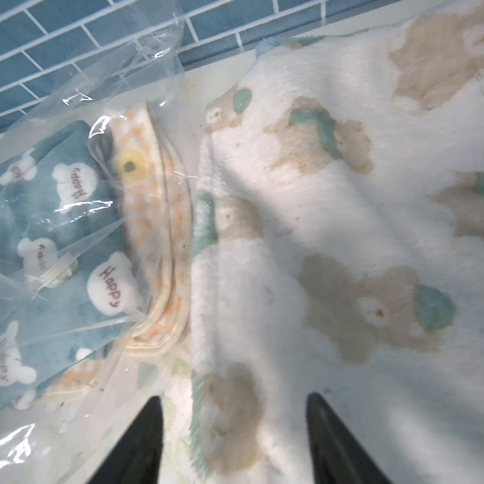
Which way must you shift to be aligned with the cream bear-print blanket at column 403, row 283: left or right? right
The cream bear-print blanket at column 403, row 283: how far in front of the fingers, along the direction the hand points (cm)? 7.6 cm
